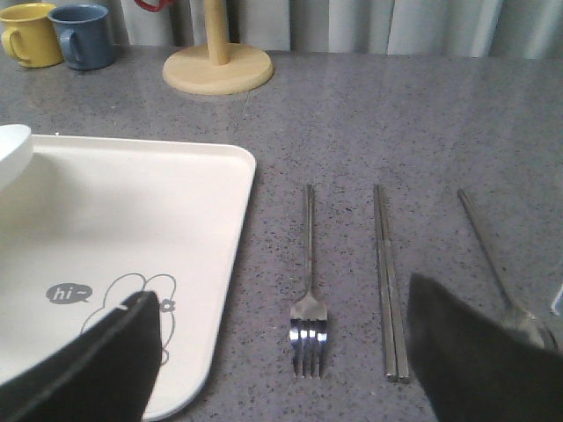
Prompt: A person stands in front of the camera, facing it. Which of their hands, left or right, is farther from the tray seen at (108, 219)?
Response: left

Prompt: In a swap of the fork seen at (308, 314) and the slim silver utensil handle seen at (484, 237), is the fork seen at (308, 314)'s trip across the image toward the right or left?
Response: right

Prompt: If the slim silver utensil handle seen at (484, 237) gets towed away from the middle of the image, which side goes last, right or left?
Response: left

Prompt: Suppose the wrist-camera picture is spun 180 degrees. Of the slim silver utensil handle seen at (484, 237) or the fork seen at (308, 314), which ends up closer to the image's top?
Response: the fork

